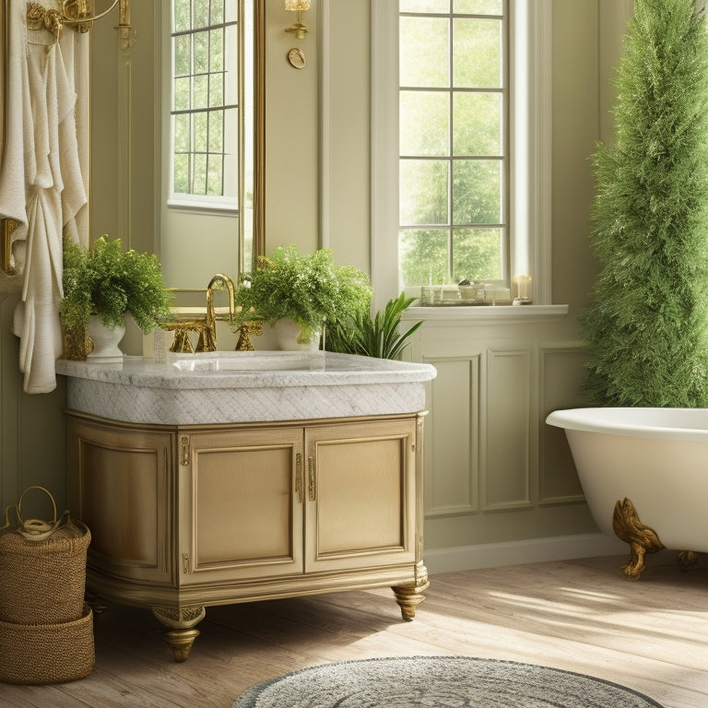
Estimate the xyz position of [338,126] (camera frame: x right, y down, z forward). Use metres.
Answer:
(-0.06, -0.86, 4.38)

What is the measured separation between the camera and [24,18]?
3627 millimetres

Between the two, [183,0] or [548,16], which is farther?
[548,16]

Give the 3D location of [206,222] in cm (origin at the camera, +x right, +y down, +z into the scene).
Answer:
(-52, -47, 410)

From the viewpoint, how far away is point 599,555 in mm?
4945

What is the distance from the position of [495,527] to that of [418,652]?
1329 mm

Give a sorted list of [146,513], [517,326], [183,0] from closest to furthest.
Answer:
[146,513] → [183,0] → [517,326]

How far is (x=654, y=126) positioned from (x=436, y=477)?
64.1 inches

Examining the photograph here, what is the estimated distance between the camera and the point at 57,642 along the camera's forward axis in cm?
328

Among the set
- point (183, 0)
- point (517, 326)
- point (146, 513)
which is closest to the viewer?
point (146, 513)

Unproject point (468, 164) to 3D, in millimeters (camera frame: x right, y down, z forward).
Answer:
(479, -791, 4812)

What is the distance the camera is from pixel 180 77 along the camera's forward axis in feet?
13.2

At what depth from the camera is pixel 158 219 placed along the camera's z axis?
3.99 metres

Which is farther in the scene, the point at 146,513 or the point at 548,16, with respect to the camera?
the point at 548,16

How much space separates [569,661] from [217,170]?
81.0 inches

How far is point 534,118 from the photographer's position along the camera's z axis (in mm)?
4758

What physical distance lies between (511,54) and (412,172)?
26.5 inches

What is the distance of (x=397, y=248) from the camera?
15.0 ft

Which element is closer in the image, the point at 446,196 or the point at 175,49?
the point at 175,49

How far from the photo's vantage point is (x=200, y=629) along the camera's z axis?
3.79 metres

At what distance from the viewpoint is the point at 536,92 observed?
187 inches

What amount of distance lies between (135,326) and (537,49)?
205 centimetres

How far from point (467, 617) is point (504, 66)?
90.7 inches
